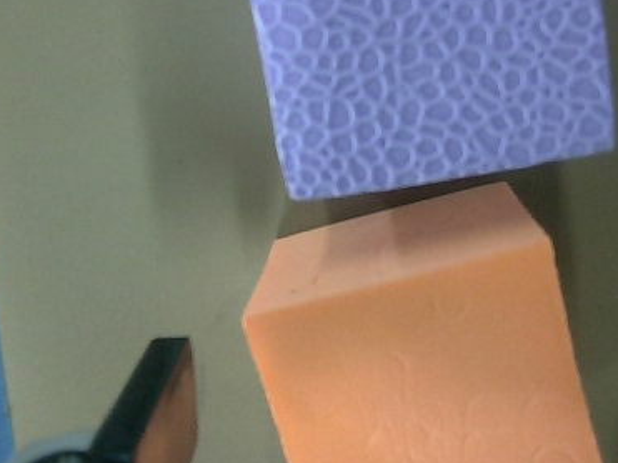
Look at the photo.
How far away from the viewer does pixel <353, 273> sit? 0.155 meters
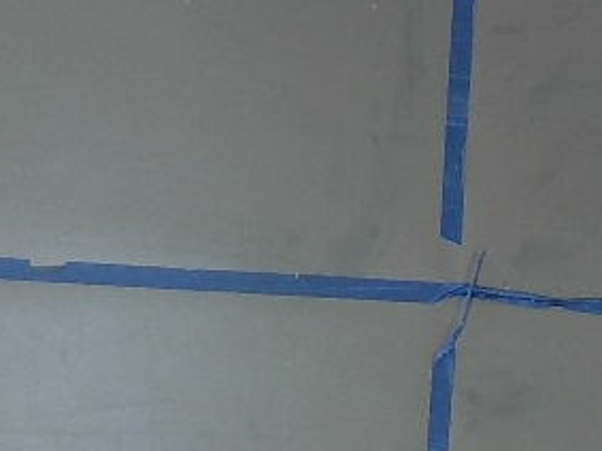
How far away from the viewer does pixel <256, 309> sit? 0.457 meters
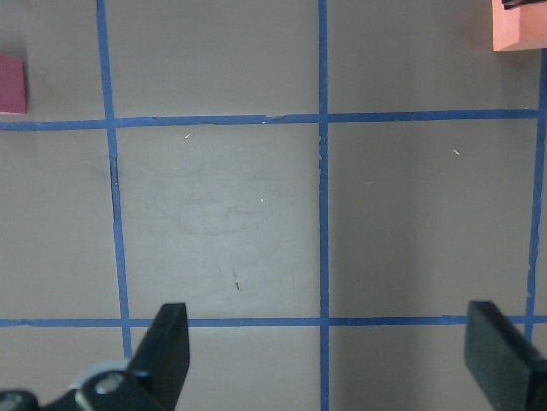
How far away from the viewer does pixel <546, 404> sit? 0.089 meters
